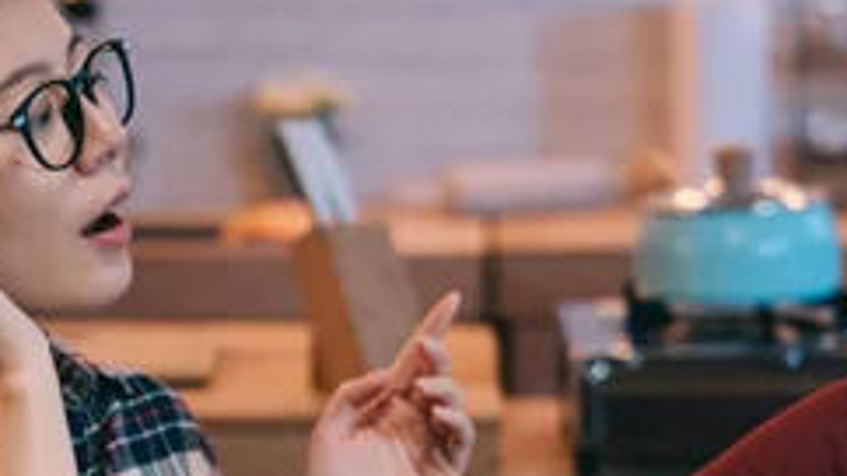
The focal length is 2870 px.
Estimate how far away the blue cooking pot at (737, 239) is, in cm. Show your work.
Opposite edges: (634, 247), (843, 247)
True size ≈ 24.4 cm
Size in the image = 843 - 634 = 209 px
Distance from the camera = focal length × true size / size in the image = 2870 × 24.4 / 209 = 335.1 cm
